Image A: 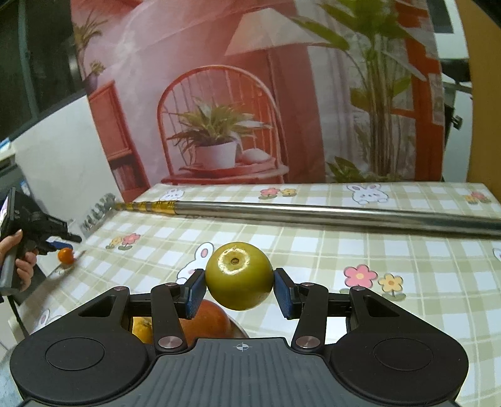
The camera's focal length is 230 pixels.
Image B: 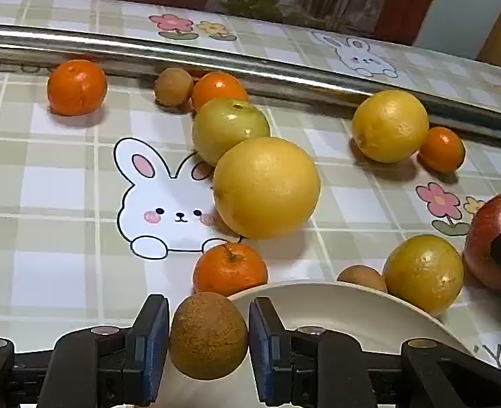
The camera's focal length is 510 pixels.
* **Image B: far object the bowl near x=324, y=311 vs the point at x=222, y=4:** The point at x=222, y=4
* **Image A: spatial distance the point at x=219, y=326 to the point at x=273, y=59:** 629 millimeters
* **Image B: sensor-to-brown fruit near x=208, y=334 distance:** 137 millimeters
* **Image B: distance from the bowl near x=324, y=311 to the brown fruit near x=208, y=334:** 118 millimeters
